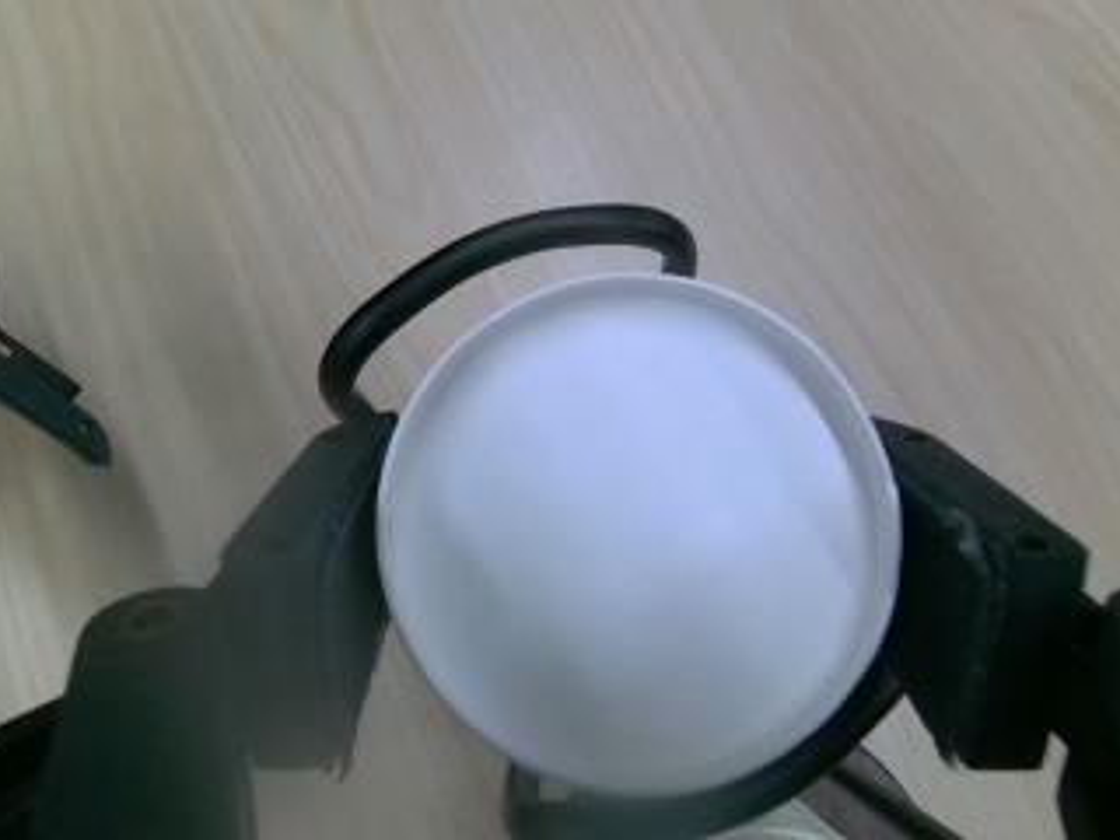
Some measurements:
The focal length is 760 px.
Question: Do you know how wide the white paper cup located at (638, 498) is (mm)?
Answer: Best guess: 53 mm.

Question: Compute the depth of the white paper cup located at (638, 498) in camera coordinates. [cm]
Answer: About 8.0 cm from the camera.

